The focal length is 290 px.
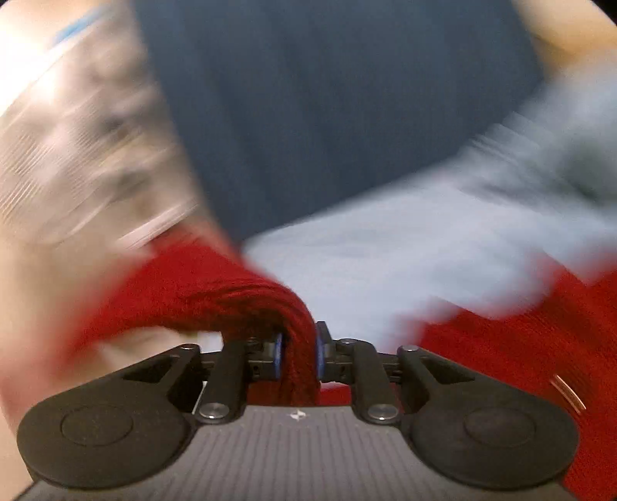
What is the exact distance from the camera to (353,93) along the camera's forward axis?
718 millimetres

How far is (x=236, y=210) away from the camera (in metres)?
0.809

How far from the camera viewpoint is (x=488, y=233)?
18.33 inches

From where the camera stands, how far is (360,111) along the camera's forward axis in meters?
0.742

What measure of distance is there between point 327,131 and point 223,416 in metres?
0.807

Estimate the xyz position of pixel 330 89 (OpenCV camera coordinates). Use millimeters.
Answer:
(85, -478, 705)

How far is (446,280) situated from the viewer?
0.392 m

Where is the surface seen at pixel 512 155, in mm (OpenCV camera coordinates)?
(633, -313, 648)

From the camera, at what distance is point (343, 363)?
0.100 m

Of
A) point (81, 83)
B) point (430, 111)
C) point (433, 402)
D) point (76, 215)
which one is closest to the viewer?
point (433, 402)

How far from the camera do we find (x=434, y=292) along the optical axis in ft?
1.240

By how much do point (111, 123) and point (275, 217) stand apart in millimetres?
532

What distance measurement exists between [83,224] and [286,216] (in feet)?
1.958

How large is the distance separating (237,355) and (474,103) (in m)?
1.069

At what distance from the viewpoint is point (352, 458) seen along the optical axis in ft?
0.152

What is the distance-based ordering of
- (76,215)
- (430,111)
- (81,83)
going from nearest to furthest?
(81,83)
(76,215)
(430,111)

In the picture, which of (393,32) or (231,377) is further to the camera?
(393,32)

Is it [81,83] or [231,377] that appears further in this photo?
[81,83]

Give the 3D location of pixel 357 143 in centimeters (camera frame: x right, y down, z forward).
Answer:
(16.5, -33.6, 77.9)

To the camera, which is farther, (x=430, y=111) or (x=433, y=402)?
(x=430, y=111)

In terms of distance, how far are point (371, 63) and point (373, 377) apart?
34.55 inches

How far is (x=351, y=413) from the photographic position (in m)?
0.061

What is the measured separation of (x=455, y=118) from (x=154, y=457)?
1038mm
